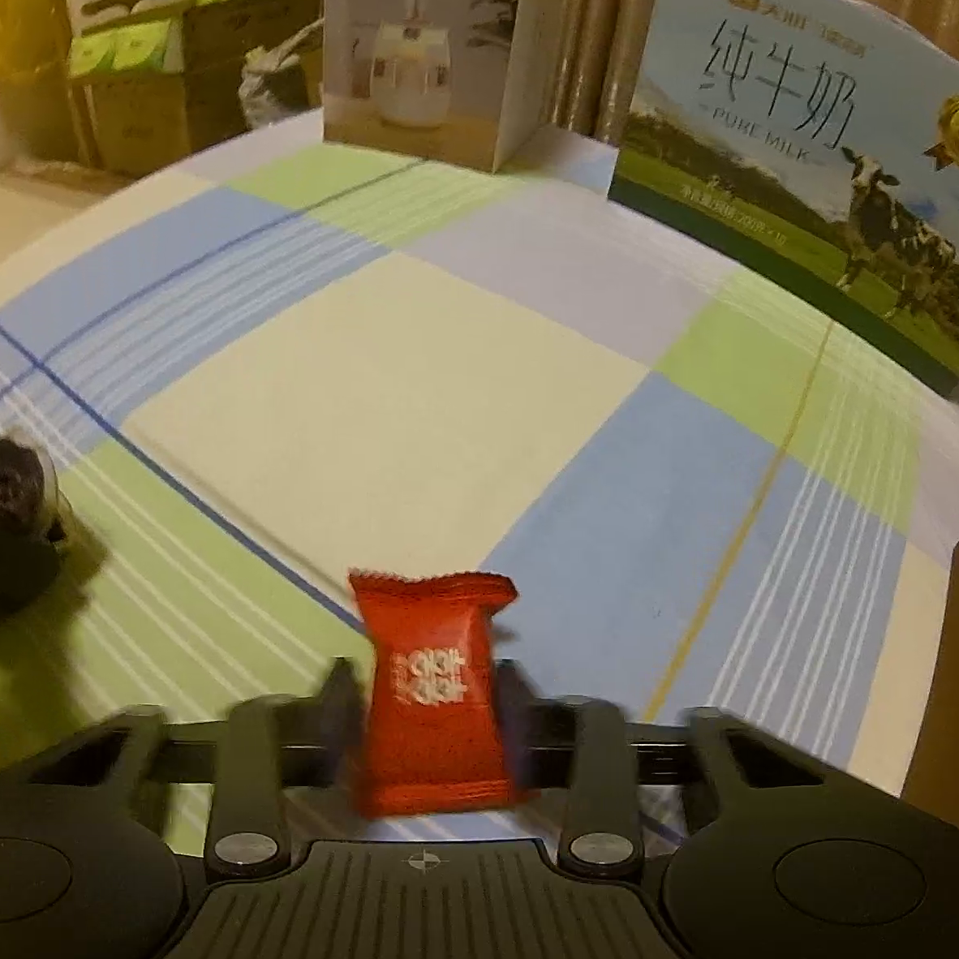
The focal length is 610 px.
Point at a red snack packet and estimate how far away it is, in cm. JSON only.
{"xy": [431, 755], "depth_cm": 12.5}
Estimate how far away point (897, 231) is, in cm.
24.0
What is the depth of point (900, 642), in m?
0.181
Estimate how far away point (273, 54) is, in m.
0.741
